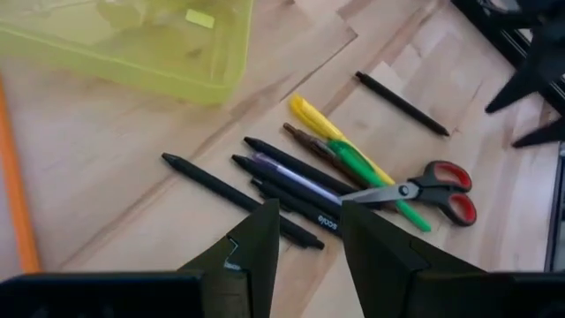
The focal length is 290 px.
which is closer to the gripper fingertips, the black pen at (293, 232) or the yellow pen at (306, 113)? black pen
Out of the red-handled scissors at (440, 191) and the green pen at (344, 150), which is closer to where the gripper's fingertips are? green pen
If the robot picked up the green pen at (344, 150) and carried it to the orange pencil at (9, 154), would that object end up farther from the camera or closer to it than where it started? closer
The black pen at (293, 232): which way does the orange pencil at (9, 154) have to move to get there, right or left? right
